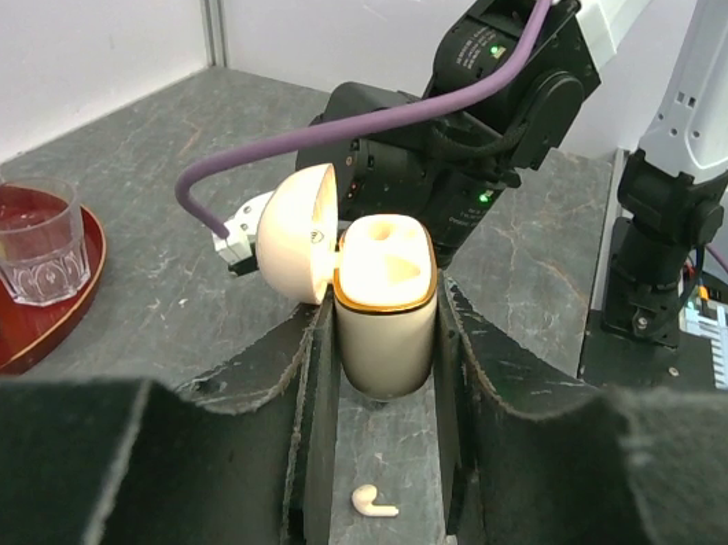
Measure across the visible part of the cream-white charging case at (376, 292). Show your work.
Physical span: about 5.1 cm
Endpoints: (285, 182), (431, 357)
Span in pixels = sqrt((431 - 285)^2 + (357 - 182)^2) = 228 px
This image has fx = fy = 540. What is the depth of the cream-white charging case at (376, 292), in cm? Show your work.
Depth = focal length * physical span / span in pixels = 540 * 5.1 / 228 = 12.1 cm
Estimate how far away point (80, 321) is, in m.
0.465
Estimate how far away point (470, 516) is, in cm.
7.2
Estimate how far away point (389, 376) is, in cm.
11.7
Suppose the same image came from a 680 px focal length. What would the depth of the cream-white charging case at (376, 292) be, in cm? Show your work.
Depth = focal length * physical span / span in pixels = 680 * 5.1 / 228 = 15.2 cm
